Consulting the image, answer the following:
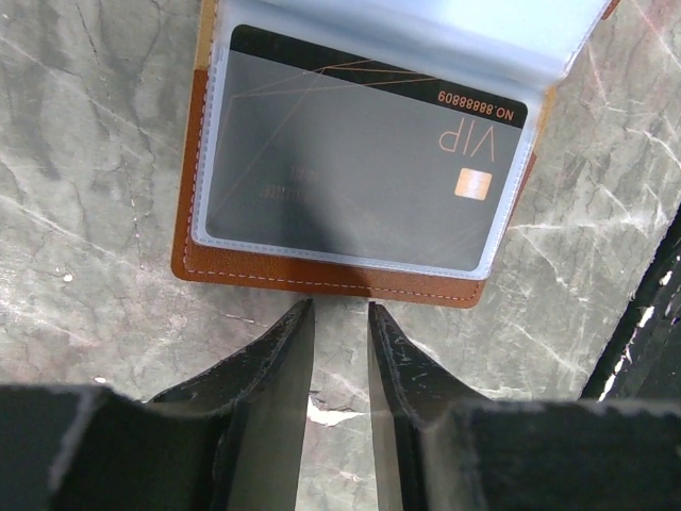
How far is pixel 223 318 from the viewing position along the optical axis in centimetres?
15.0

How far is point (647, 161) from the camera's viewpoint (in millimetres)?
161

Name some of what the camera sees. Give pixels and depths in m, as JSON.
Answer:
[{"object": "silver-grey credit card", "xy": [356, 171], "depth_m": 0.128}, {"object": "brown leather card holder", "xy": [335, 275], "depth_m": 0.142}]

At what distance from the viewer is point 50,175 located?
0.123 m

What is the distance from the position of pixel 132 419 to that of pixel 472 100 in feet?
0.391

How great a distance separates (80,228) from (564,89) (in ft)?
0.496

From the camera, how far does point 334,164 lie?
0.126 meters

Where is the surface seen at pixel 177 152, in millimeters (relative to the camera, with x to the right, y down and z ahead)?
(-44, -28, 127)

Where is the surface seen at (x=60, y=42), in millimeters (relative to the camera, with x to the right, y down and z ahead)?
(-67, -51, 112)

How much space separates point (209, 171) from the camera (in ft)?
0.394

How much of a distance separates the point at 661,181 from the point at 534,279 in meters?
0.059

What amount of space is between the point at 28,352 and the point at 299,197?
0.312 ft

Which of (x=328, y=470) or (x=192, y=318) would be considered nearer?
(x=192, y=318)

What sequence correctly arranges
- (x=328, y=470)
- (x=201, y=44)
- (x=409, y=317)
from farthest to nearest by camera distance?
(x=328, y=470) > (x=409, y=317) > (x=201, y=44)

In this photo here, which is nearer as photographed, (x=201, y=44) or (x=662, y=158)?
(x=201, y=44)

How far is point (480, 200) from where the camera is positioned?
0.140 m

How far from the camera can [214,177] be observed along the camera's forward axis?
121 millimetres

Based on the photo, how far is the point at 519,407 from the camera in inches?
1.29
